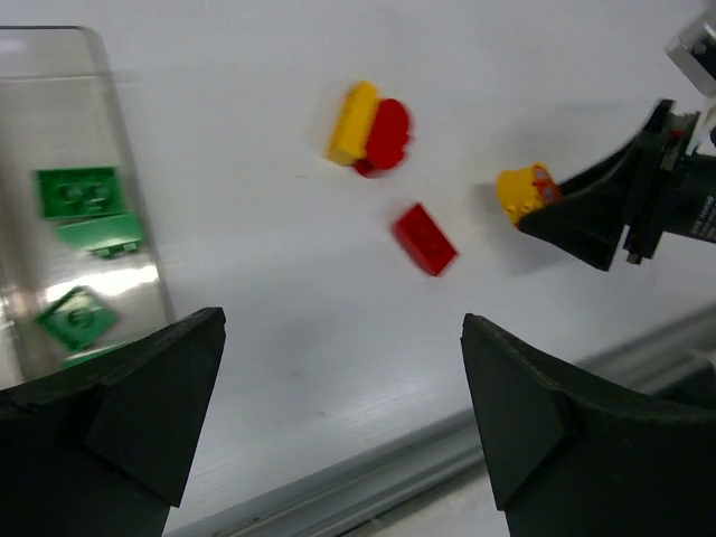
Which would survive longer if the image were gradually cropped from the right: the green lego at column 73, row 192 or the yellow lego at column 347, row 148?
A: the yellow lego
B: the green lego
B
To stop the green lego at column 73, row 192 from being pushed sideways into the yellow lego at column 347, row 148, which side of the green lego at column 73, row 192 should a stopper go on, left or right, as the camera sees it?
A: left
B: right
B
